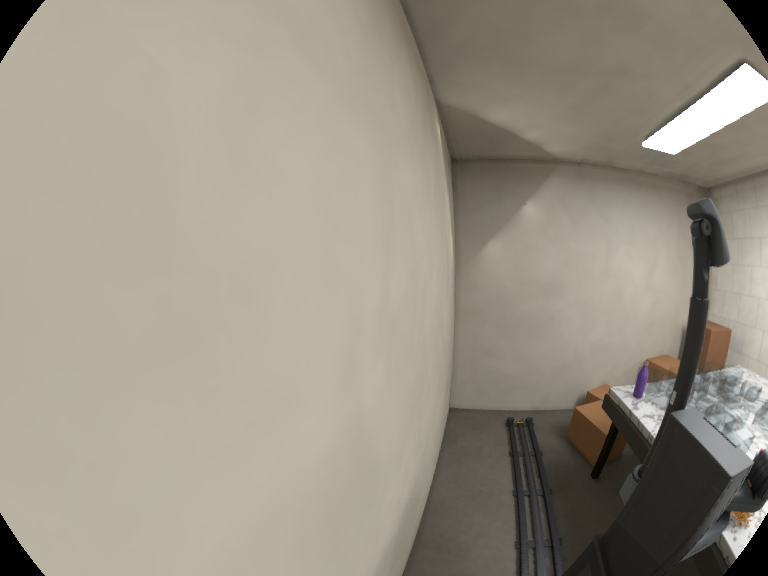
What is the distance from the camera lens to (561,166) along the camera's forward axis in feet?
6.76

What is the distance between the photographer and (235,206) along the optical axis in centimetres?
15.8

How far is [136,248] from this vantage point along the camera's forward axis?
3.64 inches

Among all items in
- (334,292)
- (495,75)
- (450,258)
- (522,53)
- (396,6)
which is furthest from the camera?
(450,258)

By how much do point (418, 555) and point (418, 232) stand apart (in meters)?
1.66

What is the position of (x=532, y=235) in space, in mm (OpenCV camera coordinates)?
(1411, -499, 2248)

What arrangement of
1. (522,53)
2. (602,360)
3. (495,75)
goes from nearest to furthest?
(522,53), (495,75), (602,360)

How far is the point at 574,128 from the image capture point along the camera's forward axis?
54.92 inches

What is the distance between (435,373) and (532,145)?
204.1cm

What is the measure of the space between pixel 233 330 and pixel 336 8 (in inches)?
17.67

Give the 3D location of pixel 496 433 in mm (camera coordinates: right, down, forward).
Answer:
(1050, 1358, 2098)

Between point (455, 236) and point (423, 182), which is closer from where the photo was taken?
point (423, 182)

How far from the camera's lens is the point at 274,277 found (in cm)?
20.2

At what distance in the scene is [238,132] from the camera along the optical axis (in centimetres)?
14.9

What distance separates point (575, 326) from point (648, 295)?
3.270 feet

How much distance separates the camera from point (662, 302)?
1779 mm

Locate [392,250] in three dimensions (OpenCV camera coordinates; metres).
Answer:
(0.016, -0.072, 0.512)

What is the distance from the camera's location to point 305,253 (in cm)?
24.3

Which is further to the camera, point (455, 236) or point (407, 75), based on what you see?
point (455, 236)

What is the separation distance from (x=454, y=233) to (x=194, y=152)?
2.54m

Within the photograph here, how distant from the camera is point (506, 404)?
246.6 cm

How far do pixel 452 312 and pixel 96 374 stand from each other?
7.597 ft

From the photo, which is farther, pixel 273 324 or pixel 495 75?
pixel 495 75
